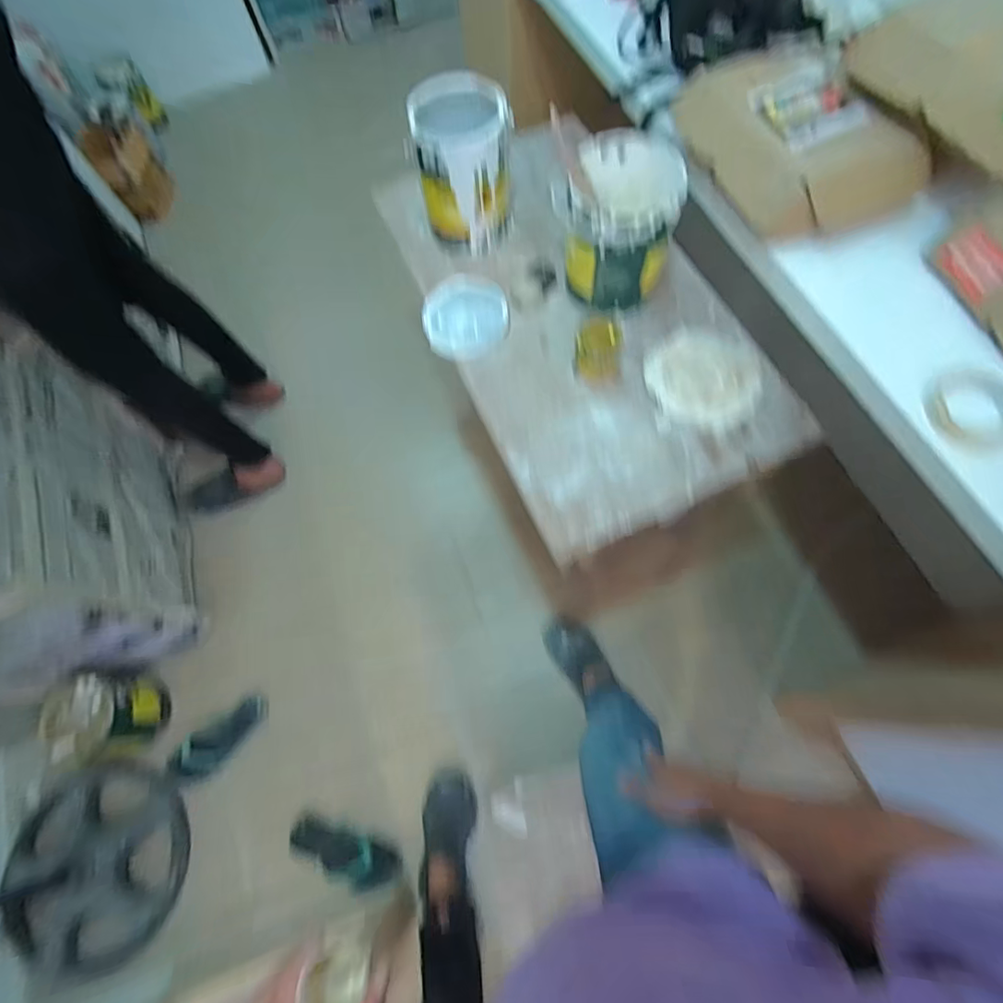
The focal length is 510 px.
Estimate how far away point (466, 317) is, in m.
0.930
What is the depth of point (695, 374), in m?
0.842
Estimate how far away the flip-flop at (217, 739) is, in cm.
131.3
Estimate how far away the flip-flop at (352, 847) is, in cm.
118.6
